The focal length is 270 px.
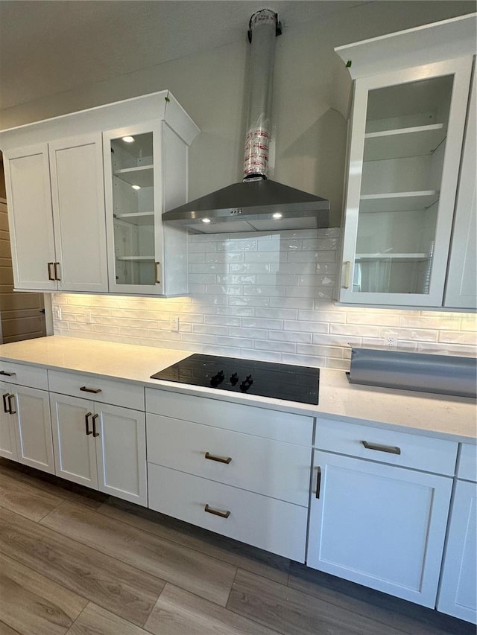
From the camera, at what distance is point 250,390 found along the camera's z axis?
1.32m

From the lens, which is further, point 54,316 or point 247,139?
point 54,316

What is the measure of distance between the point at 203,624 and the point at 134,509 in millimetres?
786

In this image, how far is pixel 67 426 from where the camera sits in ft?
5.57

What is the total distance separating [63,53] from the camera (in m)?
1.79

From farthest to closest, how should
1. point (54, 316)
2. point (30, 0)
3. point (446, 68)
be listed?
point (54, 316), point (30, 0), point (446, 68)

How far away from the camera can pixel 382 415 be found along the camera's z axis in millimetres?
1106

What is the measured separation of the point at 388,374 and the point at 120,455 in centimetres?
159

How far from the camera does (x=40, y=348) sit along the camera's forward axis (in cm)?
203

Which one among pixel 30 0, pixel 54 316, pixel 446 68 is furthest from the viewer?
pixel 54 316

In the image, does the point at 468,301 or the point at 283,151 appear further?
the point at 283,151

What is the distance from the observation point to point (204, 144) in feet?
5.92

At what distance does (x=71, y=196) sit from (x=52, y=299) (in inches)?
42.0

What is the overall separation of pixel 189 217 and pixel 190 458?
1.27 metres

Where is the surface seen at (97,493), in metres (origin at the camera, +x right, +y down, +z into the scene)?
(-0.98, 1.23, 1.85)

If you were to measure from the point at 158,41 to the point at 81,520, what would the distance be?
302 cm

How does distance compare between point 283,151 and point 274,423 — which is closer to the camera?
point 274,423

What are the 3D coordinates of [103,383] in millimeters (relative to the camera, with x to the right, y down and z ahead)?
(-781, 381, 1546)

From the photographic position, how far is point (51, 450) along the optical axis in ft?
5.82

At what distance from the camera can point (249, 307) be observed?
1814 mm

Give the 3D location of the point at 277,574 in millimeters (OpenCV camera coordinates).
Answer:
(199, 1309, 1356)

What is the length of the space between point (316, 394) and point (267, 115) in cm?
156

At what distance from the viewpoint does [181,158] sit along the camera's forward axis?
1779mm
